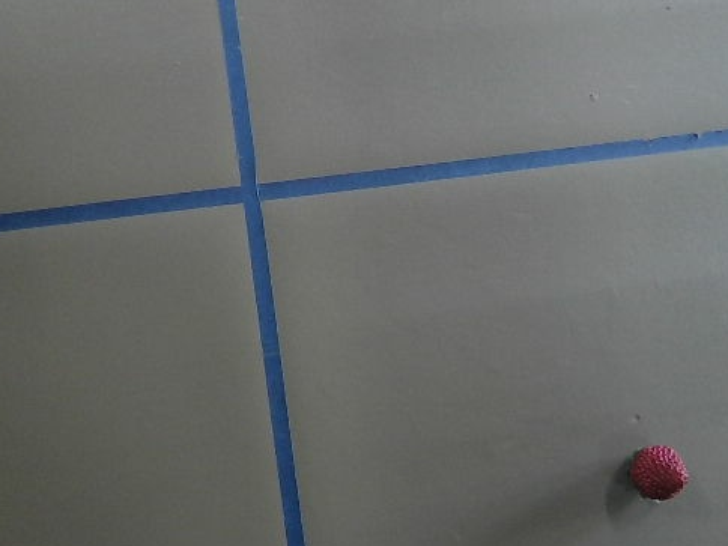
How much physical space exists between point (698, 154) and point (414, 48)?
17.8cm

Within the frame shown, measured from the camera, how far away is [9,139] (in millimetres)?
405

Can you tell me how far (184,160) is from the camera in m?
0.40

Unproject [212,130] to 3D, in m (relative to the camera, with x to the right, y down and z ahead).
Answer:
(-0.085, -0.080, 0.405)

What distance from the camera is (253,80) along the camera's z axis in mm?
408

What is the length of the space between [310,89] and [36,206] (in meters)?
0.17

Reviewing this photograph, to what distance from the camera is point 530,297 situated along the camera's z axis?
39.9 centimetres

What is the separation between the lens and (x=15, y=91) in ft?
1.34

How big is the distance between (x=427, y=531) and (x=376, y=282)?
14.5 centimetres

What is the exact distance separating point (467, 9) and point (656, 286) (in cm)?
19.5

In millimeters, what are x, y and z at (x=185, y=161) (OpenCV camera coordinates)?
(-100, -62, 404)

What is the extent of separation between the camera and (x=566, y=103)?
407mm

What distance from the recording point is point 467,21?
1.346 ft

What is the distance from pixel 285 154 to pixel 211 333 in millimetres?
109

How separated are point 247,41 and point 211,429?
220 millimetres

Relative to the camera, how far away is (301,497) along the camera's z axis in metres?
0.39

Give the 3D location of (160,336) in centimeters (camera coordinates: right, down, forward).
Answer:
(-11.3, 3.5, 39.7)

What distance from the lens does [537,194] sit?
1.322ft
